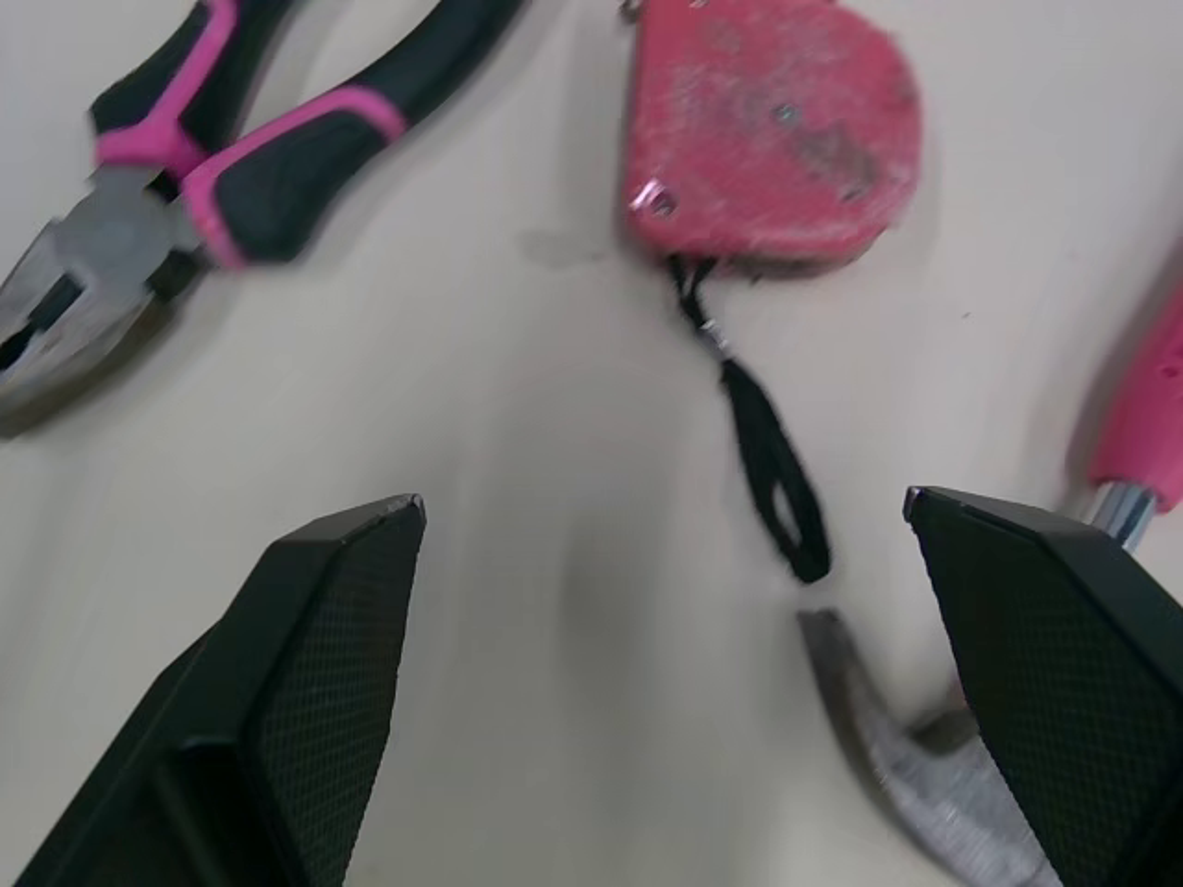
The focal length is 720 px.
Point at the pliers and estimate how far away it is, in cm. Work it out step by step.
Pixel: (182, 202)
Endpoints: (127, 77), (300, 250)
Size in pixels = sqrt((300 - 127)**2 + (250 - 77)**2) = 245 px
True size ~ 4.8 cm
Depth = focal length * true size / size in pixels = 720 * 4.8 / 245 = 14.1 cm
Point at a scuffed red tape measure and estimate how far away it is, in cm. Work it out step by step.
Pixel: (773, 133)
Endpoints: (632, 120), (920, 140)
Size in pixels = sqrt((920 - 632)**2 + (140 - 120)**2) = 289 px
True size ~ 5.9 cm
Depth = focal length * true size / size in pixels = 720 * 5.9 / 289 = 14.7 cm
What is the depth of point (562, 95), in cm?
16.3
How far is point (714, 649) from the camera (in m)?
0.137
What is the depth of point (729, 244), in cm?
14.1
